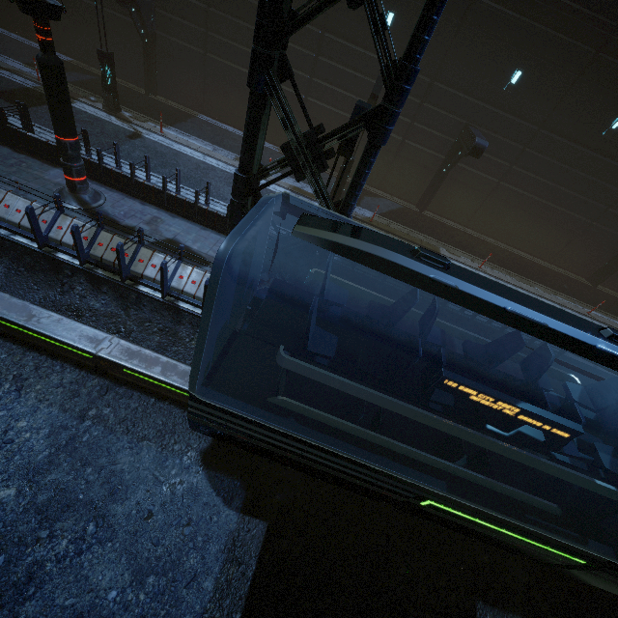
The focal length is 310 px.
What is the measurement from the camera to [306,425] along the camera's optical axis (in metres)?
6.03

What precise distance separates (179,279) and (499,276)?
15759mm

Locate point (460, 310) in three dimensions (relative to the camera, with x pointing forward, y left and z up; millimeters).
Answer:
(12430, -6079, -58)

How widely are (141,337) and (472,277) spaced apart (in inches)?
329

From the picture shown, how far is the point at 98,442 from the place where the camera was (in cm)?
688

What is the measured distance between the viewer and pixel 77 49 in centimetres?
1855

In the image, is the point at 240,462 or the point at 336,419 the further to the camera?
the point at 240,462

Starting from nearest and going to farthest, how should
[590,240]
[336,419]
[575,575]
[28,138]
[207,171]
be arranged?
[336,419] < [575,575] < [28,138] < [207,171] < [590,240]

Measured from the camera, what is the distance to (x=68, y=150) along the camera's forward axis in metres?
9.18

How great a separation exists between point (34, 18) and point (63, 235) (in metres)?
4.95

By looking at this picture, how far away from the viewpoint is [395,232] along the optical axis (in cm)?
1614

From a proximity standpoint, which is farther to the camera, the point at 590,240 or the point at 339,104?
the point at 590,240

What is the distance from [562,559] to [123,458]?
915cm

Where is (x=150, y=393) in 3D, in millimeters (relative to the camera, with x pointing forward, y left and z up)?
(7934, 4078, -2169)

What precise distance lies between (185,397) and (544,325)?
300 inches

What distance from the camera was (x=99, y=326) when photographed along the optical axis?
8.57 metres

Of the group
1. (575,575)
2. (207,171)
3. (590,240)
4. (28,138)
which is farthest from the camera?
(590,240)

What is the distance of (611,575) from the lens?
5.88 meters

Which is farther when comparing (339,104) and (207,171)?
(339,104)

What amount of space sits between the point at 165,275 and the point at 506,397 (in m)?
7.86

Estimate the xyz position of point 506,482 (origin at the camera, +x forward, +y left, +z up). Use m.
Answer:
(6.54, -4.18, -3.67)

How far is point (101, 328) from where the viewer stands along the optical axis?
8562 millimetres

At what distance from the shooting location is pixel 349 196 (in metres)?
7.01
